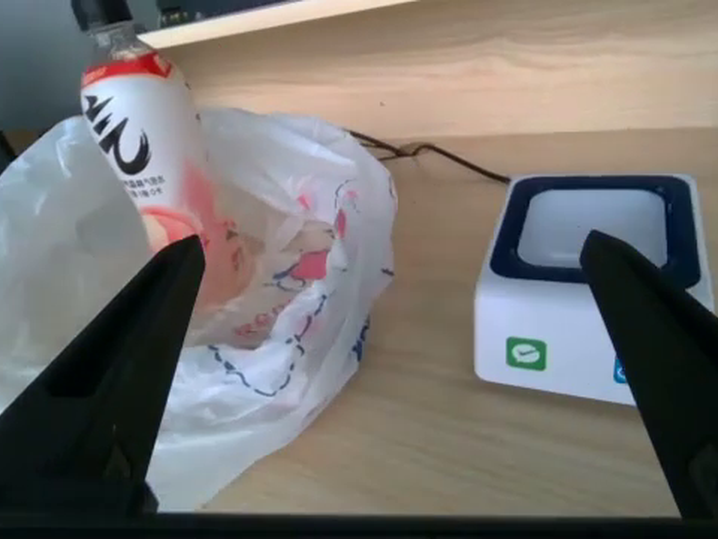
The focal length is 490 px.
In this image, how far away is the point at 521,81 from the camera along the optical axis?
0.54 meters

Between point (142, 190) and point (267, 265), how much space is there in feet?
0.38

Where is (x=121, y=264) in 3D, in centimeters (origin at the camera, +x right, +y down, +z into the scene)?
(-17.7, -0.4, 36.5)

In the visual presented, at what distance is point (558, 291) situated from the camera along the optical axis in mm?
205

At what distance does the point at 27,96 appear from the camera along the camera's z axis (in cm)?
66.7

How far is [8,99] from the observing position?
67.7 centimetres

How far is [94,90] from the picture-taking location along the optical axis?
286mm

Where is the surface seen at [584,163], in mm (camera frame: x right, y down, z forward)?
(211, -99, 457)

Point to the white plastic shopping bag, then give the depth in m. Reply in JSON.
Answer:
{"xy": [18, 330], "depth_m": 0.299}

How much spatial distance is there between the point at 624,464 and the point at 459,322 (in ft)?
0.38

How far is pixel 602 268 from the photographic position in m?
0.11

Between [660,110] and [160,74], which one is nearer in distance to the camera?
[160,74]

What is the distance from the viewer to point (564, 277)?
211 millimetres

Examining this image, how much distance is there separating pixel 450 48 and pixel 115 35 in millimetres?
379

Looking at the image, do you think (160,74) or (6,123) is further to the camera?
(6,123)

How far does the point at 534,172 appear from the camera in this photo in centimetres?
46.5

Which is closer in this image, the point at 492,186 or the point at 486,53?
the point at 492,186

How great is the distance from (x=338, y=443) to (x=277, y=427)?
4.6 centimetres
